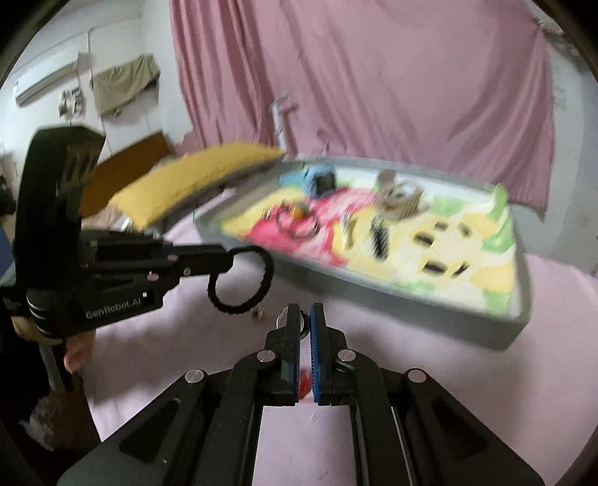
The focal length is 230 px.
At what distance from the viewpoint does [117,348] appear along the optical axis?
175 mm

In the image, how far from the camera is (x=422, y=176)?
304mm

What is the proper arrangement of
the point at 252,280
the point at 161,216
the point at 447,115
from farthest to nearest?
the point at 447,115 → the point at 161,216 → the point at 252,280

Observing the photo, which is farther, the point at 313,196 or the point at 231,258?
the point at 313,196

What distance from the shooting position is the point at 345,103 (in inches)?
39.88

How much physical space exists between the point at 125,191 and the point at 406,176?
82.9 centimetres

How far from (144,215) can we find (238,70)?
123.4 centimetres

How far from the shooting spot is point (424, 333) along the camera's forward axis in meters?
0.15

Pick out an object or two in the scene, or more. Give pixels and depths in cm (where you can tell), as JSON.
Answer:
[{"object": "metal key ring", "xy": [282, 318]}, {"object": "small gold earring", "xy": [259, 313], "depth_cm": 18.8}]

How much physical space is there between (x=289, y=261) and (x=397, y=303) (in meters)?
0.09

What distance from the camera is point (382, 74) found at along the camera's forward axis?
80.5 centimetres

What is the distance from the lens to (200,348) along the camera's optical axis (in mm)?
171

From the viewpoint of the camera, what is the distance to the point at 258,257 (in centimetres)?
22.1

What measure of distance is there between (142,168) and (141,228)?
2146 mm

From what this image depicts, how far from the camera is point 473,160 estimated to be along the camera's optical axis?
796 mm

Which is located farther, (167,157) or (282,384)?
(167,157)

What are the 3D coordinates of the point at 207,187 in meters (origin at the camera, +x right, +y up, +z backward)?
(-0.287, 0.200, -0.647)

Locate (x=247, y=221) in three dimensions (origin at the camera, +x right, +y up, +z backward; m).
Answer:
(-0.072, 0.042, -0.302)
